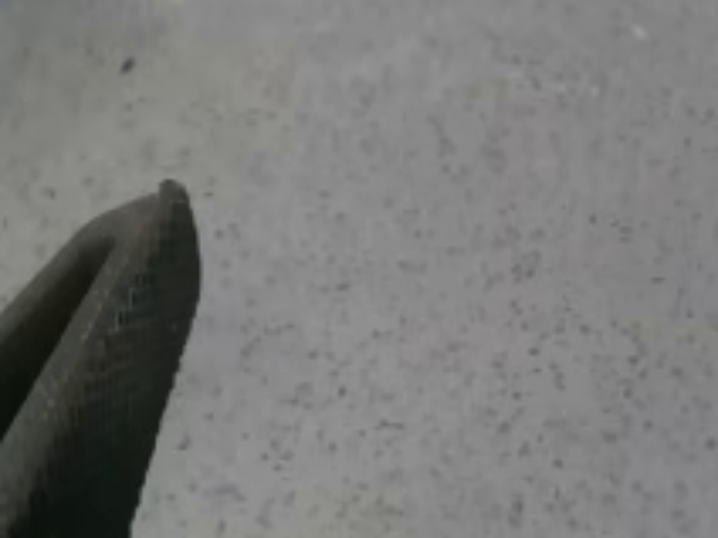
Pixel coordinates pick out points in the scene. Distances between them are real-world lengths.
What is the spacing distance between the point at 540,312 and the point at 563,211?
48mm

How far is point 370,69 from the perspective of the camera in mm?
443

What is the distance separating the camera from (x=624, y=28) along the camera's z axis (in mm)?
448

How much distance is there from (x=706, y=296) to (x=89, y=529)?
0.275m

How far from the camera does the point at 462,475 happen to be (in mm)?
298

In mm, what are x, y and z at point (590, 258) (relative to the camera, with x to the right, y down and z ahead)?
(76, -3, 353)

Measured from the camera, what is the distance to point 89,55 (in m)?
0.466

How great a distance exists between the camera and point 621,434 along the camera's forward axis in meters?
0.302

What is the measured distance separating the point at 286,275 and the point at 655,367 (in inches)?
4.79

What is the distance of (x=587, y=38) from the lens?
444 millimetres

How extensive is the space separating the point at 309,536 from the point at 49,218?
0.164 m

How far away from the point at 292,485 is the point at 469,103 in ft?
0.590

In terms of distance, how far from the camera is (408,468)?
302 millimetres

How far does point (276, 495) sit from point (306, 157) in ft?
0.478

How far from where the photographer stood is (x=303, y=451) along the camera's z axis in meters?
0.310

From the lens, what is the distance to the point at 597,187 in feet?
1.238

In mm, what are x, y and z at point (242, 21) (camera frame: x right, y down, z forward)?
(-47, -104, 476)

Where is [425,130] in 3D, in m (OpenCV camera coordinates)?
(0.026, -0.051, 0.410)
